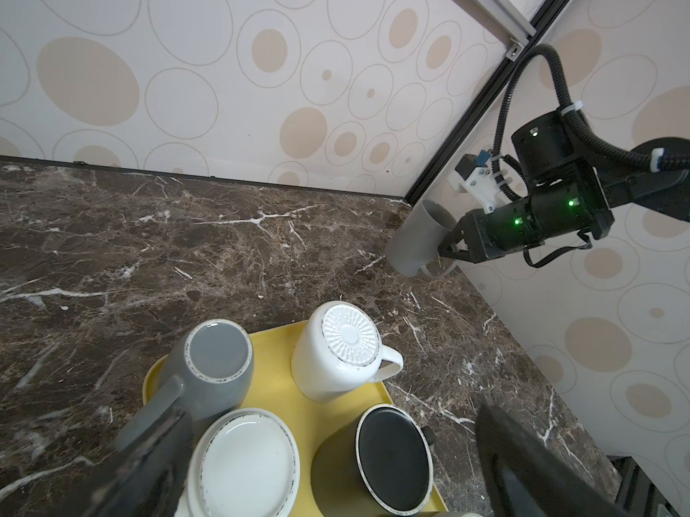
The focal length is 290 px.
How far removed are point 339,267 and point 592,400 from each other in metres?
0.60

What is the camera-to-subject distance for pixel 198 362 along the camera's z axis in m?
0.22

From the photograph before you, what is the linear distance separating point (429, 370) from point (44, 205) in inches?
22.45

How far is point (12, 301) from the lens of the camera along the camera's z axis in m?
0.27

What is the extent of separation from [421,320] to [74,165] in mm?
602

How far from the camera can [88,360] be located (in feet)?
0.88

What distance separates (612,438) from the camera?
603mm

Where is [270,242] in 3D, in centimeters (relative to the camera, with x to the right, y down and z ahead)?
(-12.7, -2.5, 48.5)

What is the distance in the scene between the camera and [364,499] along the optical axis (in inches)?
9.06

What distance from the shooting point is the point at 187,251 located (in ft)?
1.30

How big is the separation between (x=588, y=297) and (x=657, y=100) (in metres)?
0.35

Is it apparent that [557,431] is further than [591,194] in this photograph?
Yes

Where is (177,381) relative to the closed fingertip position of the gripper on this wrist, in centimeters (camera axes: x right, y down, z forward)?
(-12.1, 3.5, 11.7)

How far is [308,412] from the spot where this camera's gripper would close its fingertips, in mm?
271

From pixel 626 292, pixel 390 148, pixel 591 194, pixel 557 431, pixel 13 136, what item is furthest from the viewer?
pixel 390 148

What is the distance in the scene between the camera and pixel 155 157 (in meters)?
0.48

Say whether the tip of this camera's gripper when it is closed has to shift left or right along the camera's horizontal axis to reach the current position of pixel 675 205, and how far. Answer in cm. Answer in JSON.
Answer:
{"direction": "right", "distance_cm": 30.0}

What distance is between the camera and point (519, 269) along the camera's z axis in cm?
71.6

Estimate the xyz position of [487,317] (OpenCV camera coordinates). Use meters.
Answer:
(0.316, 0.124, 0.657)

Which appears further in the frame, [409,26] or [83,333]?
[409,26]

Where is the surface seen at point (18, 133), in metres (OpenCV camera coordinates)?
(-0.435, -0.156, 0.370)

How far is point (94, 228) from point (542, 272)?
836mm

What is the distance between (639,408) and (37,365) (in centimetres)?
91.6

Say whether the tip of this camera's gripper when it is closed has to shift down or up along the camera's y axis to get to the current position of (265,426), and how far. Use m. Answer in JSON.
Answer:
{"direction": "down", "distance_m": 0.075}

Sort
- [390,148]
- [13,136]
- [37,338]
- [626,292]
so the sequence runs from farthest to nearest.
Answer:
1. [390,148]
2. [626,292]
3. [13,136]
4. [37,338]

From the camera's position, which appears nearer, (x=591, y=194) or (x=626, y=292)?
(x=591, y=194)

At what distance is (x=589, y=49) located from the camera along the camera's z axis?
596 millimetres
